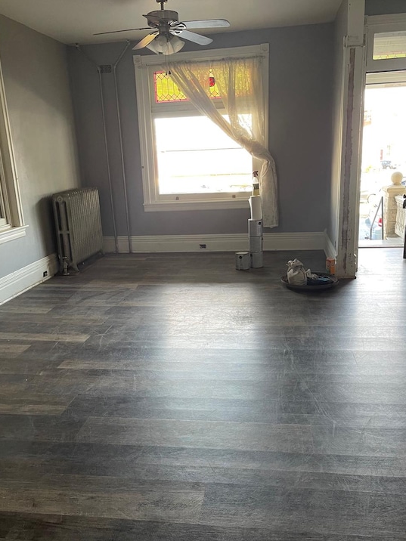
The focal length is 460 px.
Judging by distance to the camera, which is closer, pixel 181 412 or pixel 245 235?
pixel 181 412

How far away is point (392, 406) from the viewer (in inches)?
98.4

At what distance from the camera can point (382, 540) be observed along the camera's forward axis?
1642 millimetres

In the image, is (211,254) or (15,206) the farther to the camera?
(211,254)

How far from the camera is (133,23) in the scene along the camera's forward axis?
16.9ft

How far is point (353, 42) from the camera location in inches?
174

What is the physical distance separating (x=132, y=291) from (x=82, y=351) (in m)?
1.45

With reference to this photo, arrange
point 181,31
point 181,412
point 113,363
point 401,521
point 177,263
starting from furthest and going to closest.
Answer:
point 177,263 > point 181,31 > point 113,363 > point 181,412 > point 401,521

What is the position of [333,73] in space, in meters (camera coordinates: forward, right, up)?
(5.57, 1.57, 2.36)

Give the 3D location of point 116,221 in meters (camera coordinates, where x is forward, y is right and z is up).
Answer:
(6.55, -1.24, 0.69)

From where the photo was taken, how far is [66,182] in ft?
19.6

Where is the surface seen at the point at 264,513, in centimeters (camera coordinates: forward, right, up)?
(179, 24, -96)

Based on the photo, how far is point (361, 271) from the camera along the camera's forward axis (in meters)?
5.13

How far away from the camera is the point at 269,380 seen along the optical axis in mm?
2850

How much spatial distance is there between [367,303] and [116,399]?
8.17 ft

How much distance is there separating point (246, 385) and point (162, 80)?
4.64m

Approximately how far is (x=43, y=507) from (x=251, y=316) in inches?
94.0

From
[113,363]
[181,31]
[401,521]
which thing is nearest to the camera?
[401,521]

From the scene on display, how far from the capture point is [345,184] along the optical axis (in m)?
4.76

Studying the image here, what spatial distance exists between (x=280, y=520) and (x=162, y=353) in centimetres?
170

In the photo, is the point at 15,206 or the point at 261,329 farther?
the point at 15,206

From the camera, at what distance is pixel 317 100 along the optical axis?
580 centimetres

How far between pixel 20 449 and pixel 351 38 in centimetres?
443
